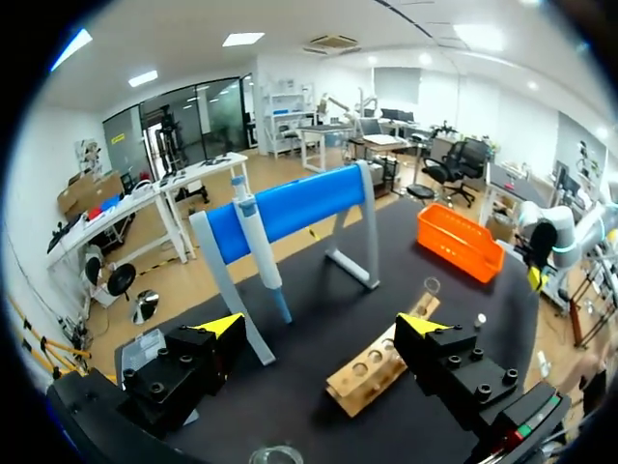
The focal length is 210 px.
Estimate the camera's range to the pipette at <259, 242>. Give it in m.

0.230 m.

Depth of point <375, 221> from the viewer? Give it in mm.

387 mm.

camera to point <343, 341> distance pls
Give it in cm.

36.0 cm.

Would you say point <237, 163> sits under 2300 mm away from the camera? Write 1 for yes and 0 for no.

1

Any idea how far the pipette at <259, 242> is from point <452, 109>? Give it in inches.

220.3 in.

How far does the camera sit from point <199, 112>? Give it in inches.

151.5 in.

